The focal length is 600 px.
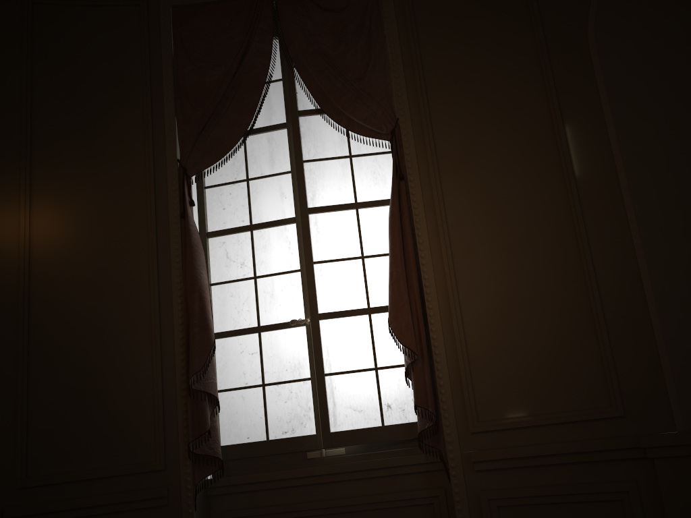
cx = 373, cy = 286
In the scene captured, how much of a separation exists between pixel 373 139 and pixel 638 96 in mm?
1436

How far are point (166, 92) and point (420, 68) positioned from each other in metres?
1.51

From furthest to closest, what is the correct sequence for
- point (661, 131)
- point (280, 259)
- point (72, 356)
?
point (280, 259)
point (72, 356)
point (661, 131)

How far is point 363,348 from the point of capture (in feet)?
10.7

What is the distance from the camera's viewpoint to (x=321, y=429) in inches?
124

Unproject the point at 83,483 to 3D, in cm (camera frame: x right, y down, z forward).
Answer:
(-145, 99, 300)

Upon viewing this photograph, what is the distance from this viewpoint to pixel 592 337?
105 inches

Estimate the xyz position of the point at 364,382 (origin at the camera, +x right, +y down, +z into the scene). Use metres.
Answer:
(-0.05, 0.51, 3.21)

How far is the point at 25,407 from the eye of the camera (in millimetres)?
3012

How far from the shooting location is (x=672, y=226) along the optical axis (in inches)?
108

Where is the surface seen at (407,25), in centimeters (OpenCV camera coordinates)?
(19, -147, 337)

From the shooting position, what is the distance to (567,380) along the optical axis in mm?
2694

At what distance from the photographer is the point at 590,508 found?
8.44ft

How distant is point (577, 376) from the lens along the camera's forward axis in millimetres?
2672

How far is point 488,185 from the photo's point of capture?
9.89ft

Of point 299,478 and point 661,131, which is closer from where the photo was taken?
point 661,131

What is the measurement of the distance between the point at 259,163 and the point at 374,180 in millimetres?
741

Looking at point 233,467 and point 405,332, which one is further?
point 233,467

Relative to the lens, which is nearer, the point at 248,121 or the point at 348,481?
the point at 348,481

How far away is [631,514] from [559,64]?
2072 mm

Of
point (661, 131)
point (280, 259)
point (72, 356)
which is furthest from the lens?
point (280, 259)

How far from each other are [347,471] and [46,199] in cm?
223

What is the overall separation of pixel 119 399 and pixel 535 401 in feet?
6.91
